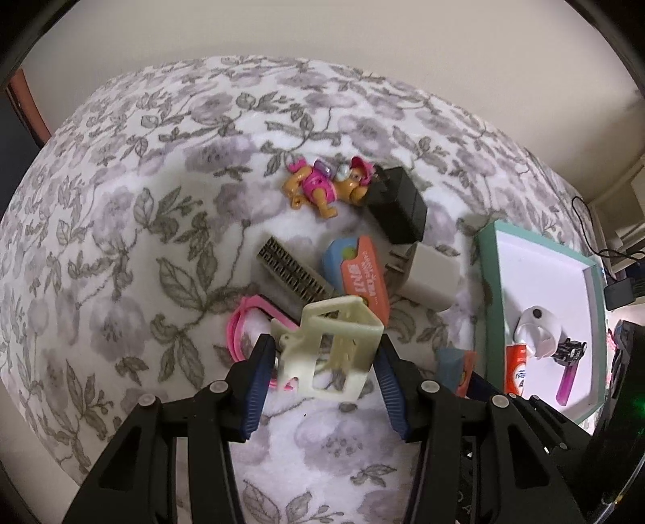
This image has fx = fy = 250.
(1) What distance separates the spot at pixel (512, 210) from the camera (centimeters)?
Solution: 23.7 cm.
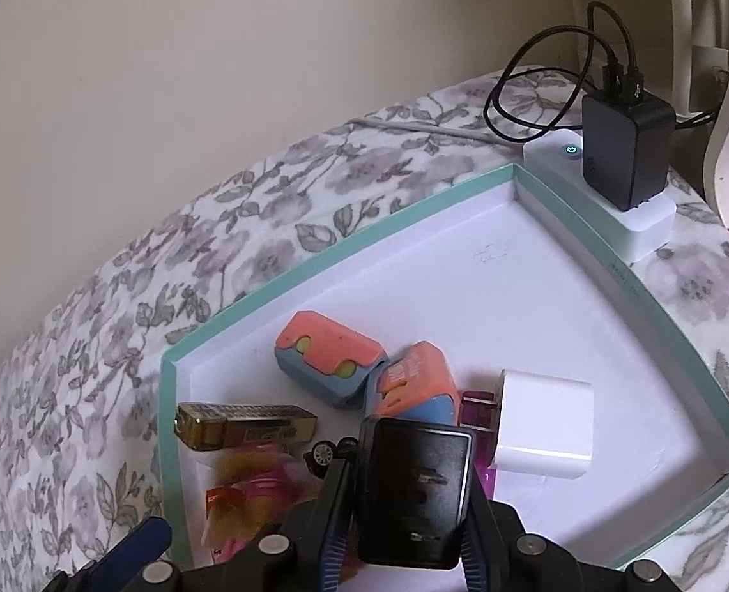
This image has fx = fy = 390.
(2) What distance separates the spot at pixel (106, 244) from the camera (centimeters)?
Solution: 51.6 cm.
